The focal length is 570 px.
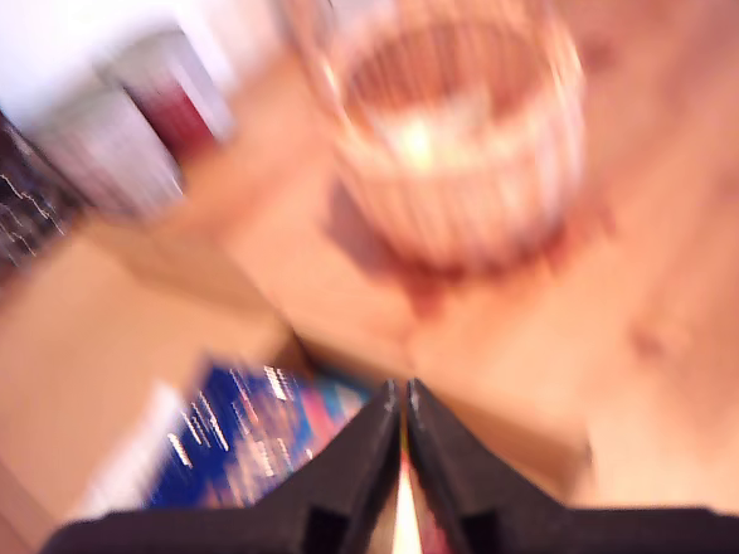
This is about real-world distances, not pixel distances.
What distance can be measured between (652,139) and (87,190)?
516 mm

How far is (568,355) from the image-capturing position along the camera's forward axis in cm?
37.4

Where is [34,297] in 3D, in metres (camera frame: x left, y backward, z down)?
(0.266, -0.462, 0.016)

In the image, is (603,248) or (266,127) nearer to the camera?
(603,248)

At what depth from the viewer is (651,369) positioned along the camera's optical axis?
0.353 metres

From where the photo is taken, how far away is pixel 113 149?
1.785 feet

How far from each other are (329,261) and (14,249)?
0.300 m

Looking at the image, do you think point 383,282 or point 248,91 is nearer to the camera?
point 383,282

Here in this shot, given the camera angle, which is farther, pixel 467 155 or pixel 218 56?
pixel 218 56

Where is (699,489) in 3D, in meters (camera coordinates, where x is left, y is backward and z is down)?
(-0.178, -0.306, 0.115)

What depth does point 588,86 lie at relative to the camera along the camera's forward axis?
53.0 cm

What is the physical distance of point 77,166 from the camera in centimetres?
54.0

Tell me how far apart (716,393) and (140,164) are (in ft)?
1.704

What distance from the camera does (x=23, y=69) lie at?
58.0cm

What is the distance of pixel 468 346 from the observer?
39.9 cm

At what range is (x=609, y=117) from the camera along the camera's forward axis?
49.7 cm

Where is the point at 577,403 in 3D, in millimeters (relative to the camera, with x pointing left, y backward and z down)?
(-129, -353, 79)

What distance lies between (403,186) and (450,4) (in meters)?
0.196

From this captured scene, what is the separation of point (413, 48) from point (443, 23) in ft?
0.107

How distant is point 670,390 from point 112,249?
0.401m

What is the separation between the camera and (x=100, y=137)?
0.533 metres

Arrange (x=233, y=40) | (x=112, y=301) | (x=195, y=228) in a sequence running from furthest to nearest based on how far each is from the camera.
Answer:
(x=233, y=40) → (x=195, y=228) → (x=112, y=301)

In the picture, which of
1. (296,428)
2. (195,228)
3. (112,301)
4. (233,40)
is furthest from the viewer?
(233,40)
